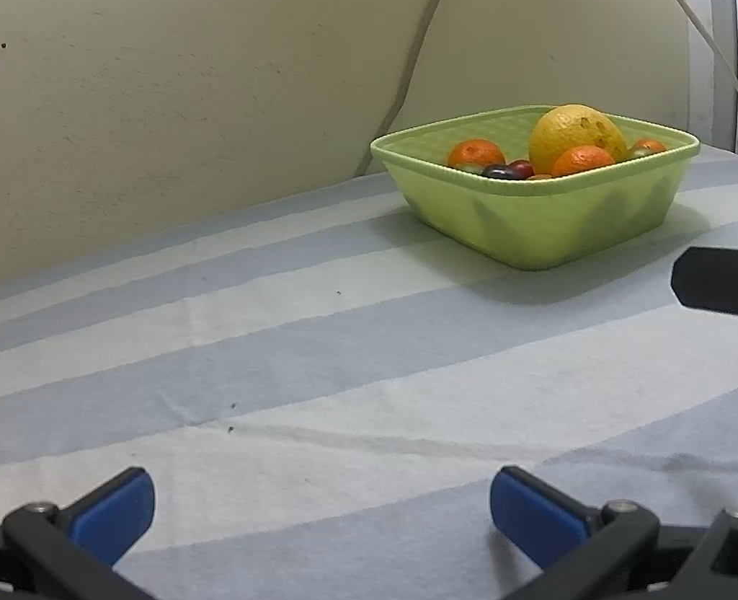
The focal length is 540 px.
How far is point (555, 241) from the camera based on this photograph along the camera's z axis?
26.8 cm

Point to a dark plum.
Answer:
(503, 171)

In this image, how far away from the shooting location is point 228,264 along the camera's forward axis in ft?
1.186

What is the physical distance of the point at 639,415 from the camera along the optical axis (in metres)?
0.181

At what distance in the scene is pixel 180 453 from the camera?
7.95 inches

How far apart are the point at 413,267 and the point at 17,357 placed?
261 millimetres

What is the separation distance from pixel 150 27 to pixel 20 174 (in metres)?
0.184

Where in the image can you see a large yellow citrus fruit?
(576, 138)

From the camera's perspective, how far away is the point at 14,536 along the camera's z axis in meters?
0.070

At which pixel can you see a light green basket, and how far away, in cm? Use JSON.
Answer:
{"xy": [546, 228], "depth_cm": 26.0}

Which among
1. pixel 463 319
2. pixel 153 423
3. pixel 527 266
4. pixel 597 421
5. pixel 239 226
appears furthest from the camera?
pixel 239 226

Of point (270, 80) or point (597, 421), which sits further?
point (270, 80)

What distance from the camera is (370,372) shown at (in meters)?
0.229

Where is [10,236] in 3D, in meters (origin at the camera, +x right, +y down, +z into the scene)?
(-0.351, -0.071, 0.446)

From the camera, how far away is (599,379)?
7.93 inches

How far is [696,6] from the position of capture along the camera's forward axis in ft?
1.594

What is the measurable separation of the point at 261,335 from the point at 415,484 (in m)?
0.127

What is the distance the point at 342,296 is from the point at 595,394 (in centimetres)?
14.5

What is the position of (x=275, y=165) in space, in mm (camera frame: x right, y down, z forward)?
(-86, -127, 492)

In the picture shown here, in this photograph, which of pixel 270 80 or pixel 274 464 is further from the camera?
pixel 270 80
